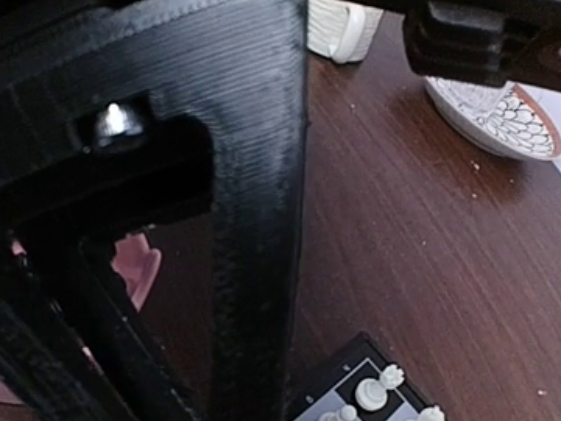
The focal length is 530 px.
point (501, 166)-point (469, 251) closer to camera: point (469, 251)
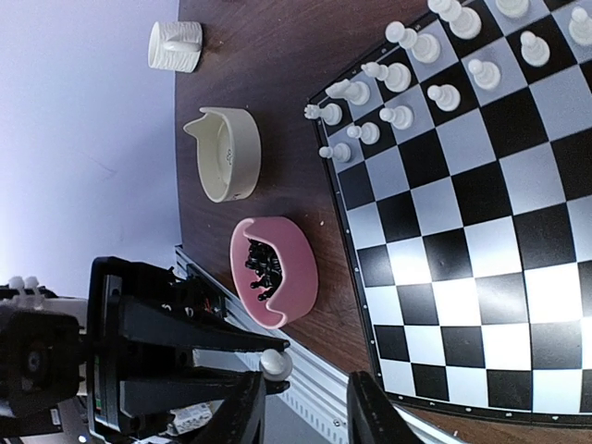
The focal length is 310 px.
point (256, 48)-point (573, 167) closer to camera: point (573, 167)
